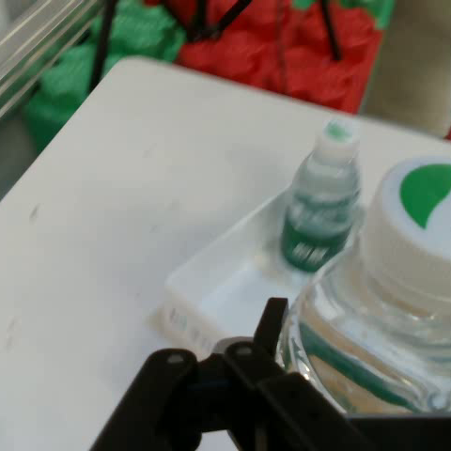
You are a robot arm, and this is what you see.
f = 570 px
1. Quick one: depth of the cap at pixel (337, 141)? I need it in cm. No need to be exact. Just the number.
42
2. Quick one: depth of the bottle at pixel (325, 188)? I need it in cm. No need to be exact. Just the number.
44
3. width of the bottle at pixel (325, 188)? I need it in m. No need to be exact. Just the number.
0.05
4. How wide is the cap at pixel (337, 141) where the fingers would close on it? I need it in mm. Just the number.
31
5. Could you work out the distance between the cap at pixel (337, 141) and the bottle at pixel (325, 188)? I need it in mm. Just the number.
41
